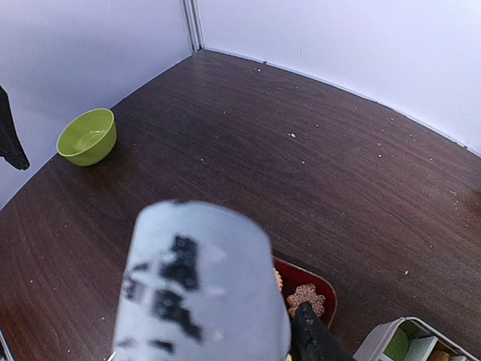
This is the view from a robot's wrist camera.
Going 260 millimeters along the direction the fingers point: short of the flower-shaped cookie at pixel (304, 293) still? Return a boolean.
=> false
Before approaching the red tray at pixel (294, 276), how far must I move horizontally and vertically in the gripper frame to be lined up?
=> The sideways and vertical offset from the gripper's axis to the red tray at pixel (294, 276) is 50 millimeters to the right and 103 millimeters down.
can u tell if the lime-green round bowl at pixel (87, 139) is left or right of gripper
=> With respect to the fingers, the lime-green round bowl at pixel (87, 139) is located on the left.
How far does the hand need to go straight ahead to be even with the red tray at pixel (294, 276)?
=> The forward offset of the red tray at pixel (294, 276) from the gripper's fingertips along the approach axis is 123 millimeters.
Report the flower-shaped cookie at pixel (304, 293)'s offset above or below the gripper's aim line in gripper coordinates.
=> The up/down offset of the flower-shaped cookie at pixel (304, 293) from the tool axis, in the gripper's frame, is 111 millimeters down.
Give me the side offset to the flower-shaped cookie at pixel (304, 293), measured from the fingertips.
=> The side offset from the fingertips to the flower-shaped cookie at pixel (304, 293) works out to 58 millimeters to the right.
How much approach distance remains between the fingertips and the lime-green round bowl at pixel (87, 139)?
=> In the pointing direction, the distance still to close between the jaws and the lime-green round bowl at pixel (87, 139) is 330 millimeters.
